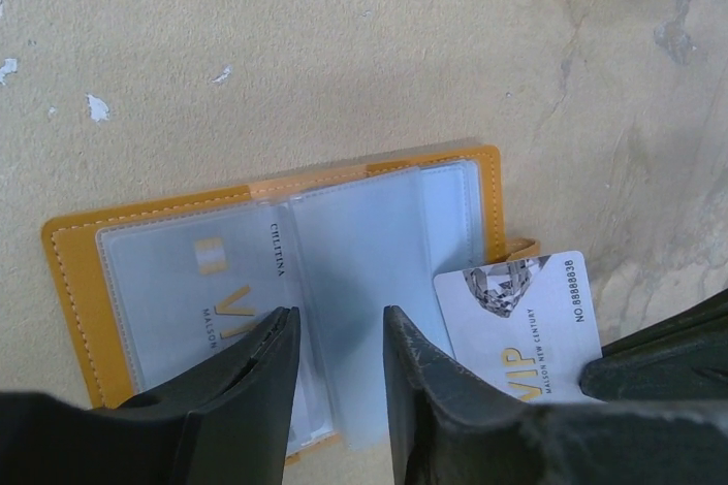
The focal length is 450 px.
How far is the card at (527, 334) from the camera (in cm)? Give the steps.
Actual span ≈ 5.3 cm
Edges: (452, 348), (595, 323)
Apparent span = sqrt((595 - 452)^2 + (348 - 323)^2) = 145 px
Depth = focal length * actual span / apparent span = 450 * 5.3 / 145 = 16.4 cm
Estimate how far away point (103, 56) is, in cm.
12.3
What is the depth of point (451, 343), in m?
0.179
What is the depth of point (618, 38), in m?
0.211
